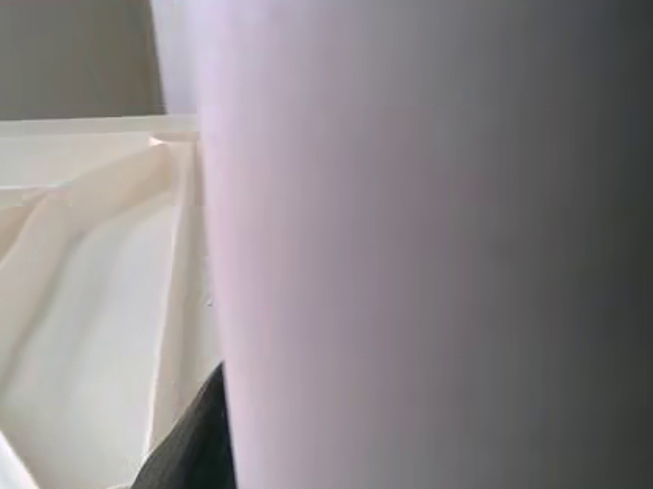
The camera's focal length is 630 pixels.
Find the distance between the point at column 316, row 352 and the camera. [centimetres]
The point at column 316, row 352 is at a depth of 5.8 centimeters.
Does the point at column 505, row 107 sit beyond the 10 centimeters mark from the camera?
no
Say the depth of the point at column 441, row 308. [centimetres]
The distance from the camera to the point at column 441, row 308 is 5.1 centimeters.
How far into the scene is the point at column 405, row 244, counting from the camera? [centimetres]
Along the camera's viewing axis, the point at column 405, row 244 is 5.1 centimeters out.
